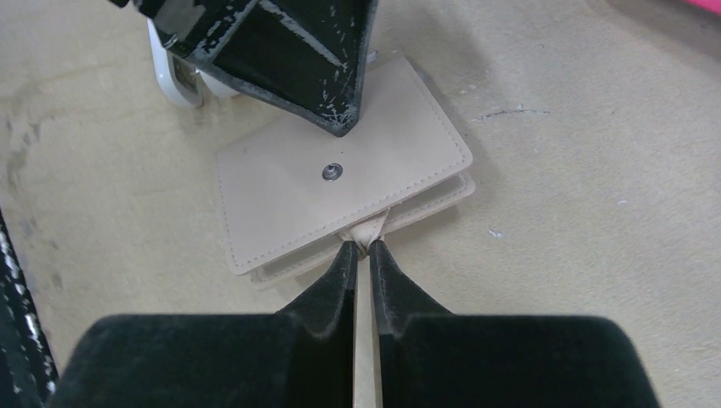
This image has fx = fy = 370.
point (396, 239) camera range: 17.8cm
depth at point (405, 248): 17.7cm
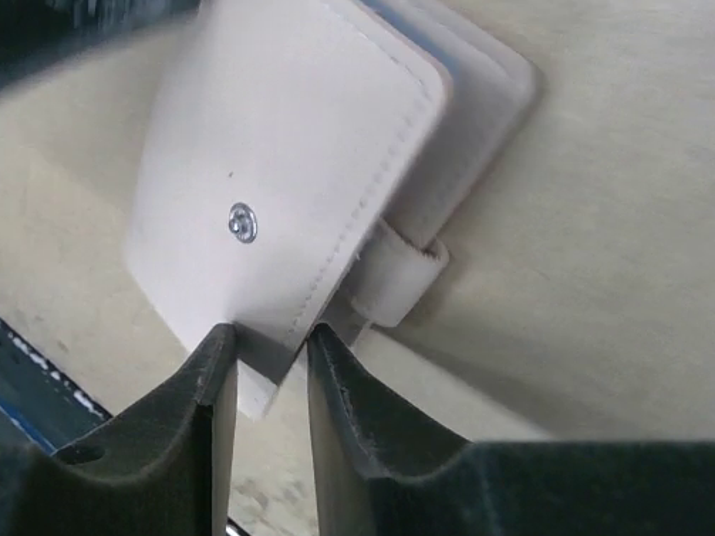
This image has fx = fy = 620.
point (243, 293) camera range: 15.1cm
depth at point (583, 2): 10.6cm
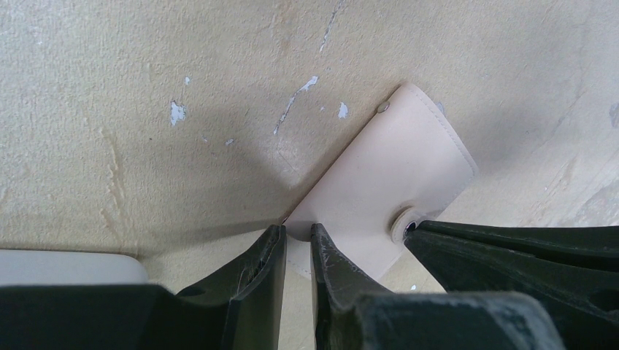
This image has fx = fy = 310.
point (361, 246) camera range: 16.9cm
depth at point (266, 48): 11.8cm
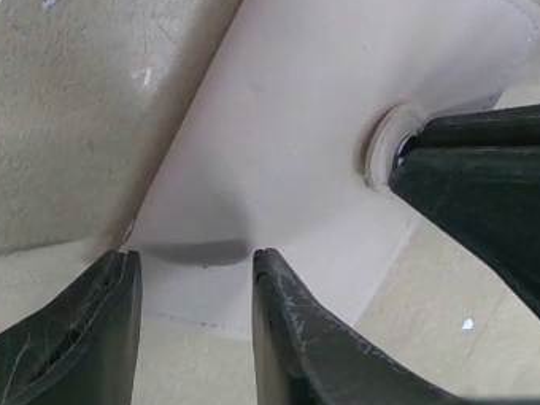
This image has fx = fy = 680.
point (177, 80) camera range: 14.6cm
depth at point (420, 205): 15.4cm
